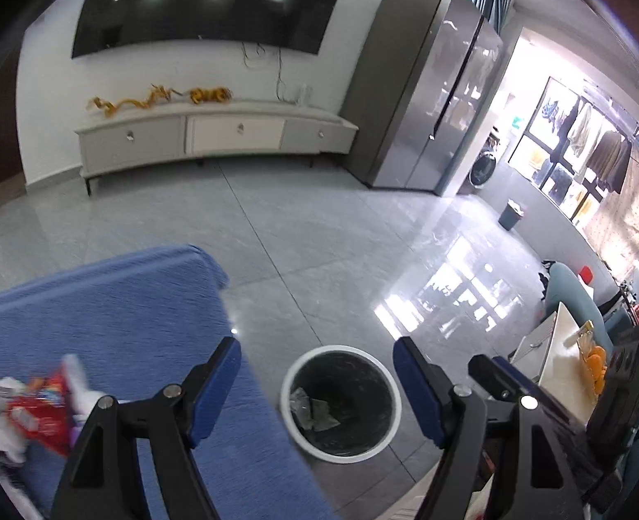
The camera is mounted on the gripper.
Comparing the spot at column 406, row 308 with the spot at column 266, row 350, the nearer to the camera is the spot at column 266, row 350.
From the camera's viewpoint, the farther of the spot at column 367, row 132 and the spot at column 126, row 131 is the spot at column 367, row 132.
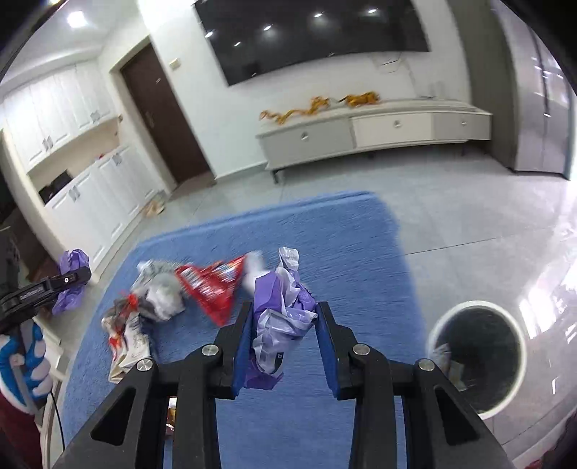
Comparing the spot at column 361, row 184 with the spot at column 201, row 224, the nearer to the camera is the spot at column 201, row 224.
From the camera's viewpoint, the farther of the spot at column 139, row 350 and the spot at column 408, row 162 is the spot at column 408, row 162.
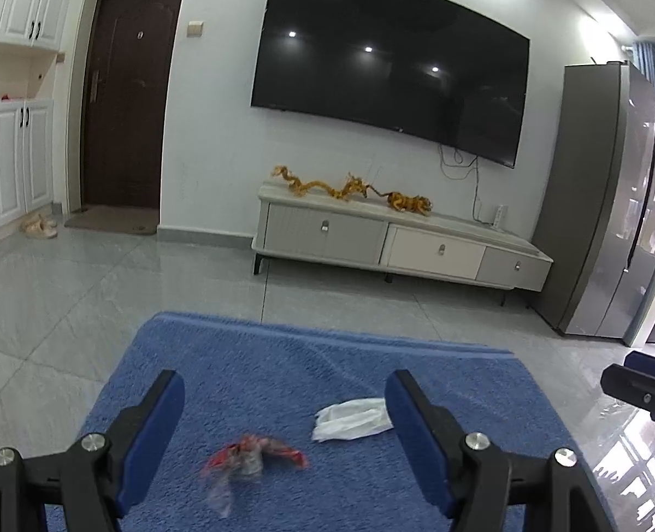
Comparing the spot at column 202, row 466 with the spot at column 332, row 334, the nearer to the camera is the spot at column 202, row 466.
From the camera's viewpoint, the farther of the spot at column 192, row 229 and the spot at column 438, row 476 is the spot at column 192, row 229.
